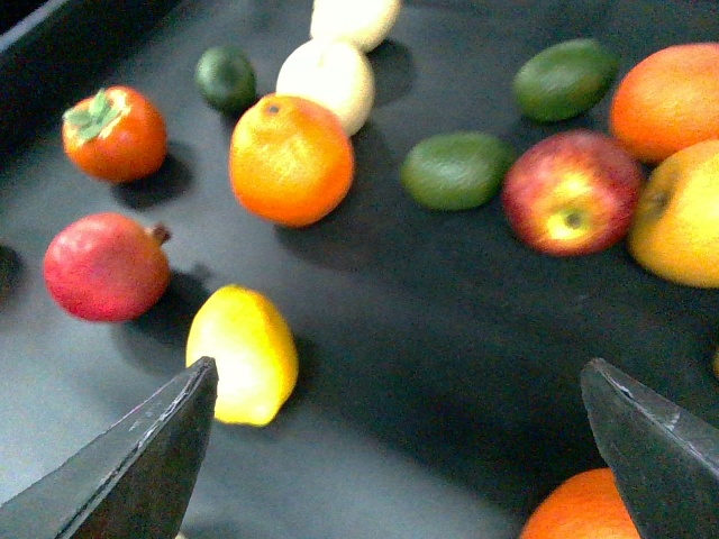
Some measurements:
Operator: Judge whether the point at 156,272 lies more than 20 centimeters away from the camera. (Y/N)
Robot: Y
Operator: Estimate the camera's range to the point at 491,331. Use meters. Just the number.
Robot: 0.279
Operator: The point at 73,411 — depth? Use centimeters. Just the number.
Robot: 30.2
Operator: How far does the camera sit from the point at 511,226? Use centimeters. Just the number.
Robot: 28.8
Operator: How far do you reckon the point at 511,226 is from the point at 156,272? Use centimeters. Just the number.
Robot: 24.4
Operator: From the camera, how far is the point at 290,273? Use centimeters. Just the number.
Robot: 32.9
